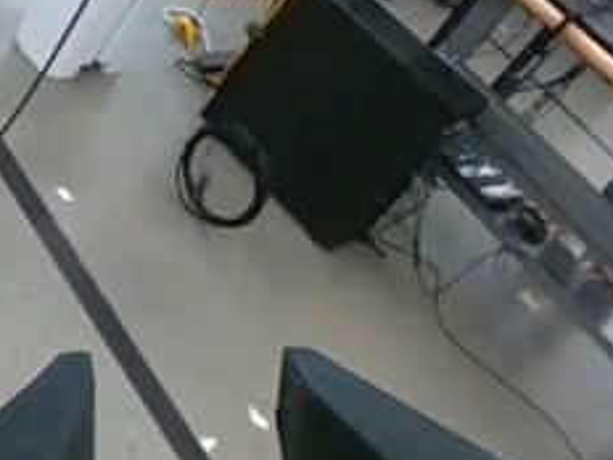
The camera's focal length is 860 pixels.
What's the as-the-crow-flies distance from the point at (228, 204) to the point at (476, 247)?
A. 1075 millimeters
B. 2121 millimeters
A. 1075 millimeters
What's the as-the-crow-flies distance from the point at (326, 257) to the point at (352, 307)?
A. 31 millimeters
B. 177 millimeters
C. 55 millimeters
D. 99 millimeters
B. 177 millimeters
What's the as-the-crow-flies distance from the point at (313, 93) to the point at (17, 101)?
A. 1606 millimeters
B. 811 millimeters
B. 811 millimeters
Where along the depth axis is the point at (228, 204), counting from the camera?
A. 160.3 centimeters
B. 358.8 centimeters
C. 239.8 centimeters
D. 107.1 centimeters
C. 239.8 centimeters
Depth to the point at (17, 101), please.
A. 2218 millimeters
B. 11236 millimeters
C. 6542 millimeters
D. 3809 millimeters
A. 2218 millimeters
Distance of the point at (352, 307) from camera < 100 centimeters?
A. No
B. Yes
A. No
